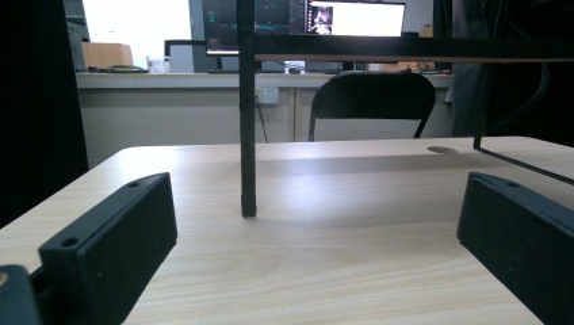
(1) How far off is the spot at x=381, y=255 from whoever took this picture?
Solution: about 18 cm
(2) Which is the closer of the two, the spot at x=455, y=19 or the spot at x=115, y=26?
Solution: the spot at x=455, y=19
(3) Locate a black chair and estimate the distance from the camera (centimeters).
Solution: x=371, y=102, 91 cm
